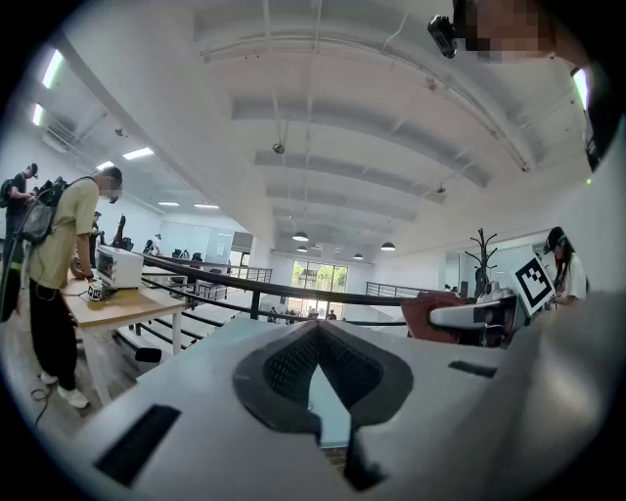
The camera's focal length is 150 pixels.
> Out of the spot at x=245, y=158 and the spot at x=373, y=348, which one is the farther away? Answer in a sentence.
I'd go with the spot at x=245, y=158.
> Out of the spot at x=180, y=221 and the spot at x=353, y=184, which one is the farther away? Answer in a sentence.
I'd go with the spot at x=180, y=221.
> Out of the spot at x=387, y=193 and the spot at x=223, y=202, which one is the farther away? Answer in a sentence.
I'd go with the spot at x=387, y=193.
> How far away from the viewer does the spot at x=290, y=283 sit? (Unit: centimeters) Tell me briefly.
Depth: 699 cm.
